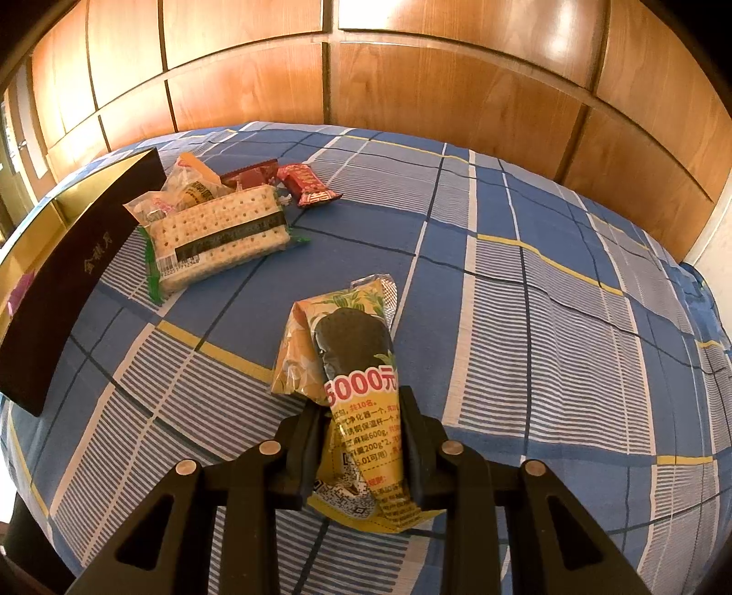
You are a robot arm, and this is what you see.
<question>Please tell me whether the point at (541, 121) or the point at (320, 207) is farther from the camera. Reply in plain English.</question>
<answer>The point at (541, 121) sits farther back.</answer>
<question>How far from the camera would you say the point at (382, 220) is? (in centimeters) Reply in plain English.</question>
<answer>Somewhere near 20.6cm.</answer>
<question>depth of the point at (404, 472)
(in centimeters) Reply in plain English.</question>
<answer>Roughly 8.3cm from the viewpoint.</answer>
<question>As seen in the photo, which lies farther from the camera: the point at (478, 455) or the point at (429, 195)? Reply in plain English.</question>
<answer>Looks like the point at (429, 195).</answer>
